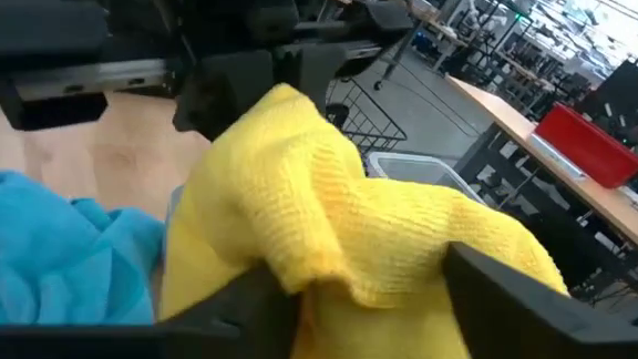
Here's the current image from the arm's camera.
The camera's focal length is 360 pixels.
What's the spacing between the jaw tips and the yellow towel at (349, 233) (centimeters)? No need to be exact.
The yellow towel at (349, 233) is 2 cm away.
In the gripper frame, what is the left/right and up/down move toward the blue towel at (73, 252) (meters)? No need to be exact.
Go 0.22 m to the left and 0.09 m down.
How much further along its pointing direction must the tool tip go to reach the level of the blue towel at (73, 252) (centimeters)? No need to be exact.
14 cm along the approach axis.
